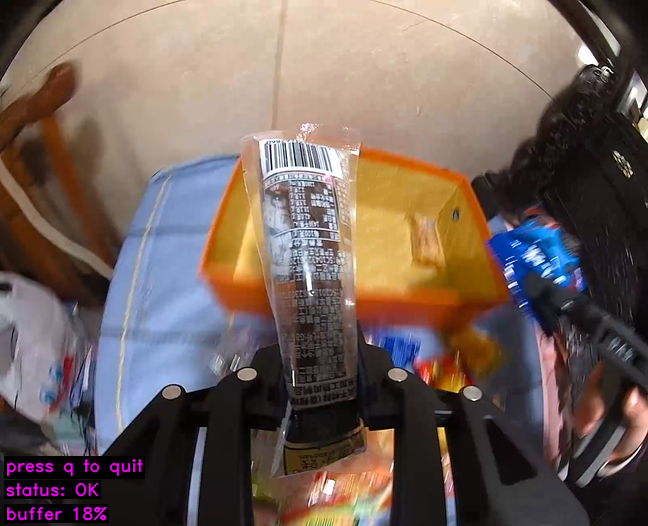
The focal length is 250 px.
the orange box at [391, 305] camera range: 232 millimeters
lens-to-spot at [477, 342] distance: 267 millimeters
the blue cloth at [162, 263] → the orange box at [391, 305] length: 312 millimeters
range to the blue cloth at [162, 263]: 310 millimeters
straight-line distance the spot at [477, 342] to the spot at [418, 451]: 289 millimeters
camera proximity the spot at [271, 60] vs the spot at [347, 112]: The spot at [271, 60]
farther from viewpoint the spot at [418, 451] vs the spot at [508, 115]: The spot at [508, 115]
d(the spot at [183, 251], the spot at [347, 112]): 333 millimeters
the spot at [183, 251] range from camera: 324 millimeters
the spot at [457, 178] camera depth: 337 millimeters
